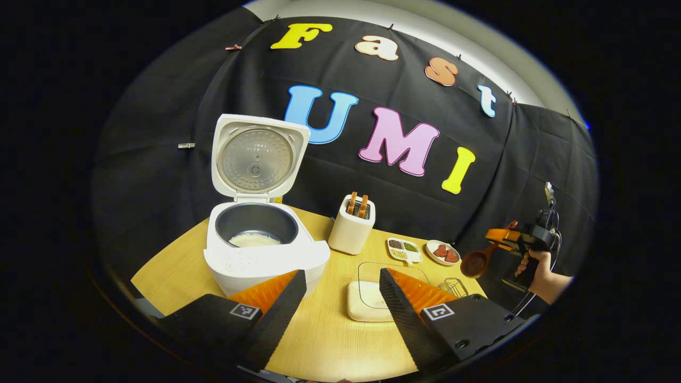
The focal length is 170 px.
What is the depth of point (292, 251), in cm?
26.1
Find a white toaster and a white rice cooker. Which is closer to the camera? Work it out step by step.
White toaster: at (352, 232), depth ≈ 52.0 cm
White rice cooker: at (266, 250), depth ≈ 24.2 cm
Compare the depths: 24.2 < 52.0
Closer to the camera: white rice cooker
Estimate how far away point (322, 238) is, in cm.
61.5
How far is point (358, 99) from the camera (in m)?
0.646
